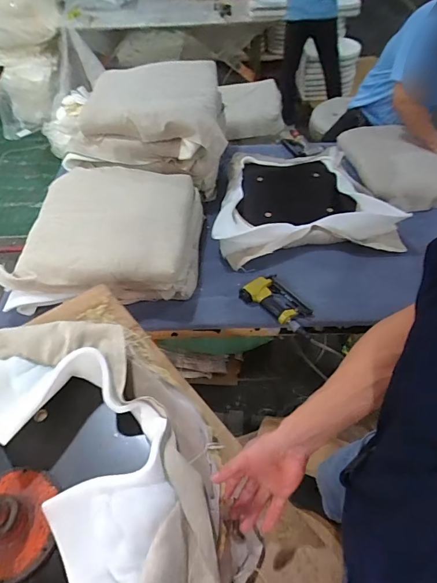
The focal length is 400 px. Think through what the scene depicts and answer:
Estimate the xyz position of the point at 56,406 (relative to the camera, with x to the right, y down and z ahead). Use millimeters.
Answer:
(-280, 198, 692)

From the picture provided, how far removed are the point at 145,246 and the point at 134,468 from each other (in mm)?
664

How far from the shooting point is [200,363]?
181.2 cm

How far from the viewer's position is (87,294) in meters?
0.910

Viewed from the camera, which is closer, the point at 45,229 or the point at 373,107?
the point at 45,229

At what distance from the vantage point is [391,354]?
1.620 feet

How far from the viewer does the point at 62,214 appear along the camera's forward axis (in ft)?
4.055

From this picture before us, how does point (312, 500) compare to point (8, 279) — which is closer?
point (8, 279)

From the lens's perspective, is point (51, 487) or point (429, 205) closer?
point (51, 487)

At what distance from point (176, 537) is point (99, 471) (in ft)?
0.559

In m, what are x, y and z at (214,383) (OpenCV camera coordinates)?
(-0.018, 0.428, 1.875)

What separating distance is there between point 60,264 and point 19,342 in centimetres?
43.9

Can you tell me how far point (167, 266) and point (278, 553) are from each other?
29.05 inches

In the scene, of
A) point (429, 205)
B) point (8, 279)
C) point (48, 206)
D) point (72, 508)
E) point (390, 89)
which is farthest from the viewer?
point (390, 89)

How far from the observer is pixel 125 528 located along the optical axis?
19.86 inches

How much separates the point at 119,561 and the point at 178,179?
3.543 feet

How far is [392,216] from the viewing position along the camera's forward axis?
4.304 feet

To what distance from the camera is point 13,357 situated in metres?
0.697

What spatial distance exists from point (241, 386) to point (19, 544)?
1415 millimetres

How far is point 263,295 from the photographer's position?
3.952ft

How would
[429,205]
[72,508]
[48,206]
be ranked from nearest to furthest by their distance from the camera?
[72,508] → [48,206] → [429,205]

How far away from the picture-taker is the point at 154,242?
1155mm

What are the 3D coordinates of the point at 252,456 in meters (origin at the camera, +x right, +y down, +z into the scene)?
(0.046, 0.224, 0.543)
